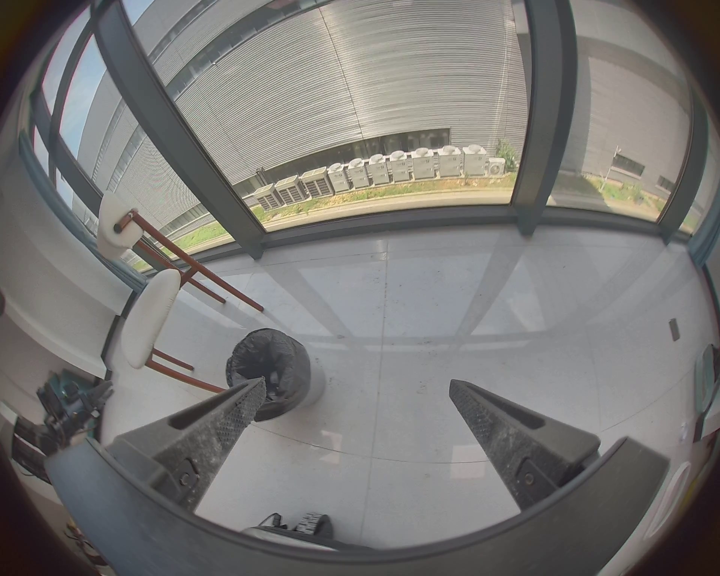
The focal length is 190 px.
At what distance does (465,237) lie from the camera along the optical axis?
2.687 ft

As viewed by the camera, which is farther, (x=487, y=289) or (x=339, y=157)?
(x=339, y=157)

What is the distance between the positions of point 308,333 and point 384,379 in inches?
13.85

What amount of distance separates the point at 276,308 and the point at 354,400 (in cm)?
54.9

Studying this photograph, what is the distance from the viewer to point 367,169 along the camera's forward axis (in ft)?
2.688

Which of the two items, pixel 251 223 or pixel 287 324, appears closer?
pixel 287 324

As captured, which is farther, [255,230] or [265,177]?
[255,230]

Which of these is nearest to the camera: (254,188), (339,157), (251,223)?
(339,157)

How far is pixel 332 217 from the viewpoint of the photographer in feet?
3.419

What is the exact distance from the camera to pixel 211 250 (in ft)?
4.306

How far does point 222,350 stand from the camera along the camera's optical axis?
0.820 meters

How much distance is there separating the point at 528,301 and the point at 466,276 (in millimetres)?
262

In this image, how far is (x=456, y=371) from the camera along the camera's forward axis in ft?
1.810

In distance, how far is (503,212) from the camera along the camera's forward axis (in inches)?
27.99

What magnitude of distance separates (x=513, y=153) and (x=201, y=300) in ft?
6.130

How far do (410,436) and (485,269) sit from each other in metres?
0.665

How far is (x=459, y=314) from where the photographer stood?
646mm

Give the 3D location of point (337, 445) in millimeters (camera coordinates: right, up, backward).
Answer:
(-72, -503, -514)

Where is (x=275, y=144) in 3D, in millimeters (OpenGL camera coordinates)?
(-379, 642, -702)

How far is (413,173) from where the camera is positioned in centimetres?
78.9

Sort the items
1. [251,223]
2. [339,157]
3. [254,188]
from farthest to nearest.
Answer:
[251,223], [254,188], [339,157]

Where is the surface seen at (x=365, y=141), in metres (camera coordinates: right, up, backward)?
(0.024, 0.617, -0.693)

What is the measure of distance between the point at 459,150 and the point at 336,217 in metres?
0.690
